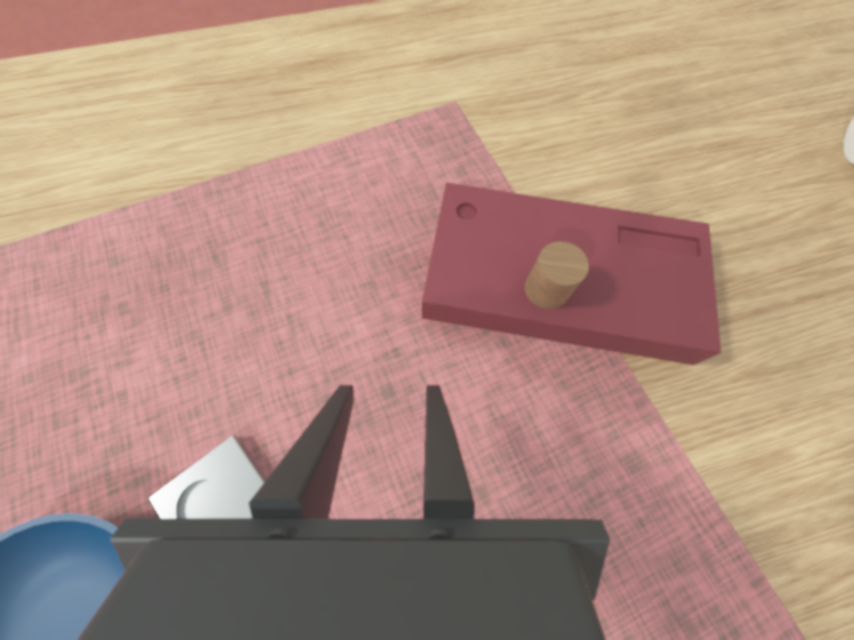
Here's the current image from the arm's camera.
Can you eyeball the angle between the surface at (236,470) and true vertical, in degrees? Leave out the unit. 90
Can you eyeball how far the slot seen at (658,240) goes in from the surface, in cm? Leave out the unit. 0.3
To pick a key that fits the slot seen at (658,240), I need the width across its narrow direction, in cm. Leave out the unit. 1.3
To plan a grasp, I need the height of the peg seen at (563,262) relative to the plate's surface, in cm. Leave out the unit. 2.9
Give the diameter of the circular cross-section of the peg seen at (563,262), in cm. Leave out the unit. 2.5
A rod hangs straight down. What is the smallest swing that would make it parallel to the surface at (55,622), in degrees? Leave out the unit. 90
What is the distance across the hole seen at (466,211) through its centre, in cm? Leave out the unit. 1.3
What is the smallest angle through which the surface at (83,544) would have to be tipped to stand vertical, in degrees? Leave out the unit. 50
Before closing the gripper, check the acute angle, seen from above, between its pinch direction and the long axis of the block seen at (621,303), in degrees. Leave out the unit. 10
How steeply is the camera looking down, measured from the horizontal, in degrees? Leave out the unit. 68
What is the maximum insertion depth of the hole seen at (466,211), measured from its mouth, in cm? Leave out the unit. 0.4
